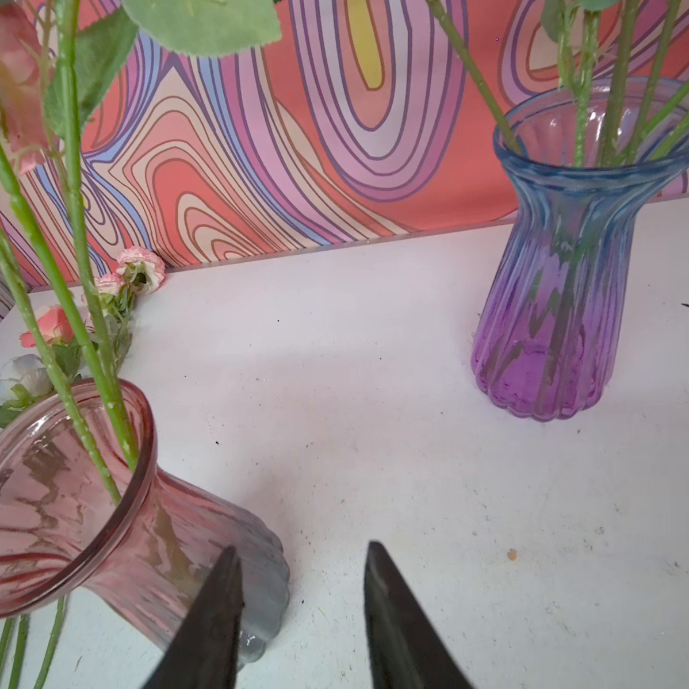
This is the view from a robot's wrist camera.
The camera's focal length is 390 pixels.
With pixel x growing to the right, is the x of the pink vase at pixel x=36, y=535 minus the x of the purple-blue vase at pixel x=550, y=322 positive or negative? Format: JSON Answer: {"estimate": "negative"}
Of the purple-blue vase at pixel x=550, y=322 and the pink vase at pixel x=36, y=535, how many sit further right in the photo than the pink vase at pixel x=36, y=535: none or one? Format: JSON Answer: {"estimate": "one"}
